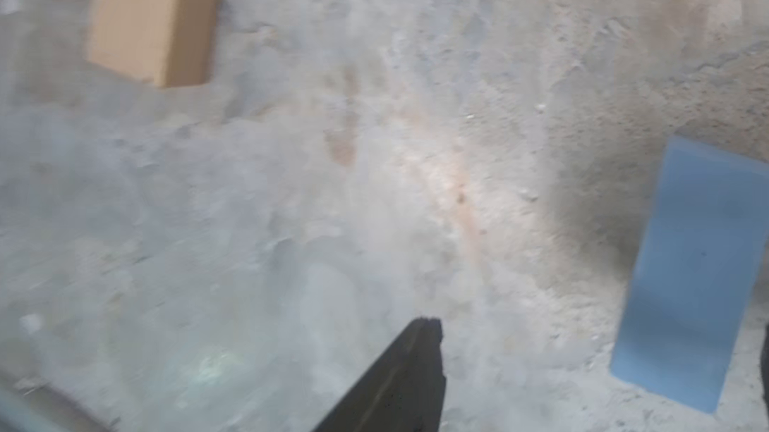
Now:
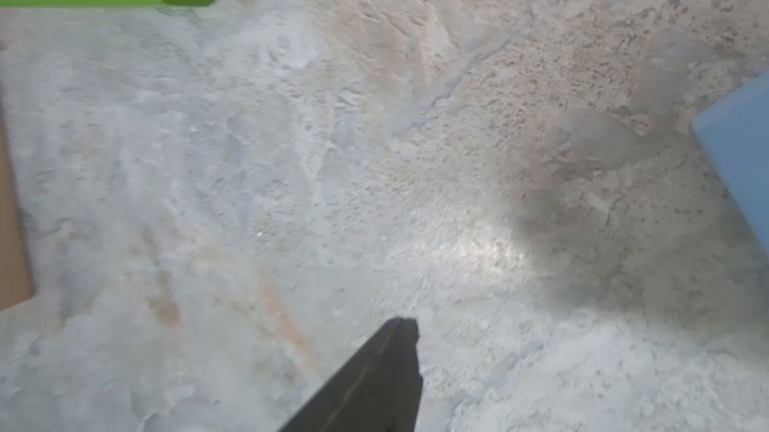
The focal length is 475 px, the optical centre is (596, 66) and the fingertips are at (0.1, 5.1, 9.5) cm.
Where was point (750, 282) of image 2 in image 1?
out of view
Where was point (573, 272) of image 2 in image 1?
out of view
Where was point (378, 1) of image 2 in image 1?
out of view
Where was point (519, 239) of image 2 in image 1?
[733, 221]
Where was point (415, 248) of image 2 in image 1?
[624, 190]
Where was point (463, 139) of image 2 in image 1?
[715, 111]
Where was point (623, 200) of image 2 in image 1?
out of view
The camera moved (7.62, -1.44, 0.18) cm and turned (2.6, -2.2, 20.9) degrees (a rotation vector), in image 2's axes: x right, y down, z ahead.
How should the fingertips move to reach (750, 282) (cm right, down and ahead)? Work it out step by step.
Match in image 1: out of view, so can't triangulate
Depth ≈ 11.6 cm
Right of the camera ≈ 3.8 cm
Down from the camera ≈ 4.9 cm
Offset = (right, down, depth) - fingertips = (3.8, 4.9, 11.6) - (0.1, 5.1, 9.5) = (3.7, -0.2, 2.1) cm
If I closed now, would that point be between the fingertips? no
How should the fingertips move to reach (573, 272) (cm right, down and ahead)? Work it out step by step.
Match in image 1: out of view, so can't triangulate
Depth ≈ 12.4 cm
Right of the camera ≈ -0.6 cm
Down from the camera ≈ 5.0 cm
Offset = (right, down, depth) - fingertips = (-0.6, 5.0, 12.4) - (0.1, 5.1, 9.5) = (-0.7, -0.1, 2.9) cm
If I closed now, would that point be between the fingertips? no
